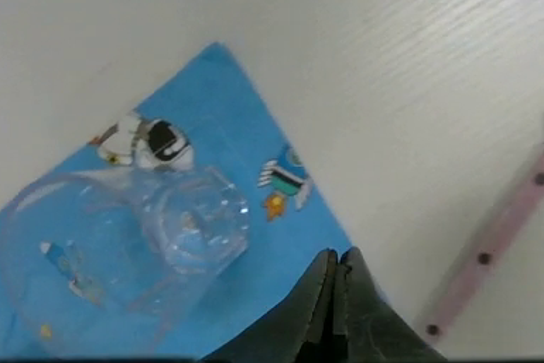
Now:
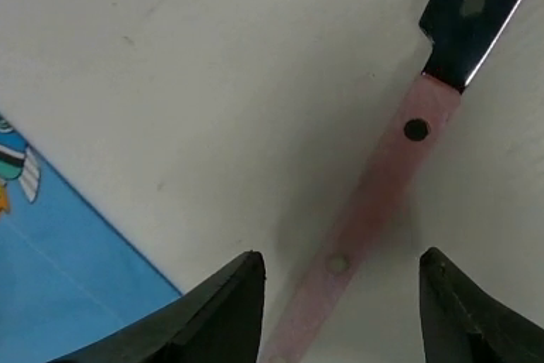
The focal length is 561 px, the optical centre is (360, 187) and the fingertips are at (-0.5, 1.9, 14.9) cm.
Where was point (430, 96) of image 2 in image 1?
out of view
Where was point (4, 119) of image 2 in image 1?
[300, 159]
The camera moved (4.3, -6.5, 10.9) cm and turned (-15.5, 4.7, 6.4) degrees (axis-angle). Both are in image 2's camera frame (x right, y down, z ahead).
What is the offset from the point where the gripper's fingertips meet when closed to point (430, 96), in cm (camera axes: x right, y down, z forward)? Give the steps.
In image 1: out of view, so can't triangulate
Depth by eye ≈ 13.9 cm
Right of the camera = (x - centre x) × depth / focal length = (430 - 360) × 13.9 / 561 = 1.7 cm
Down from the camera = (y - centre y) × depth / focal length = (96 - 187) × 13.9 / 561 = -2.3 cm
From the fingertips = (right, down, depth) - fingertips = (1.7, -2.3, 13.9) - (-0.5, 1.9, 14.9) = (2.2, -4.2, -1.0) cm
Between the fingers? no
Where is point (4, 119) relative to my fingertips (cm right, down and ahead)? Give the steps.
In image 1: (300, 159)
Lens distortion: small
Without the rotation = (300, 159) rotated by (15.5, -4.7, -6.4) degrees = (237, 10)
Shift in x = 237 - 4 = 233 px
Pixels from centre = 237 - 360 = -123 px
Depth = (focal length × move right - pixels from centre × move ahead) / shift = (561 × 4.3 - (-123) × 10.9) / 233 = (2412.3 - (-1340.7)) / 233 = 3753 / 233 = 16.1 cm
Right of the camera = (x - centre x) × depth / focal length = (4 - 360) × 16.1 / 561 = -10.2 cm
Down from the camera = (y - centre y) × depth / focal length = (119 - 187) × 16.1 / 561 = -2.0 cm
From the fingertips = (right, down, depth) - fingertips = (-10.2, -2.0, 16.1) - (-0.5, 1.9, 14.9) = (-9.7, -3.9, 1.2) cm
Between the fingers? no
